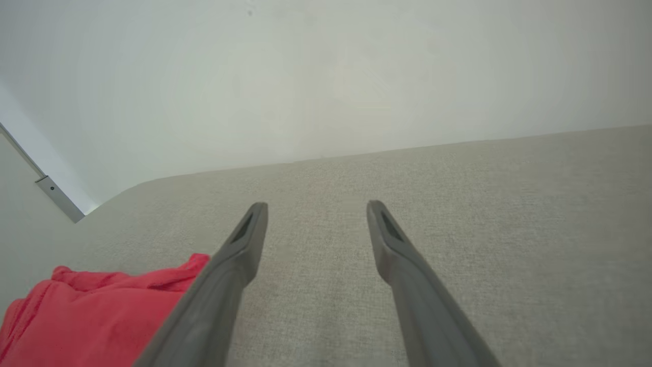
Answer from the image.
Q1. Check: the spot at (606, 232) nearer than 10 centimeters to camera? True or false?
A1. false

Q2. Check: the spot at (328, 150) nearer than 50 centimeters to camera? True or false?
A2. false

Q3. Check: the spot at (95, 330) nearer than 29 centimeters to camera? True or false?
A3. true

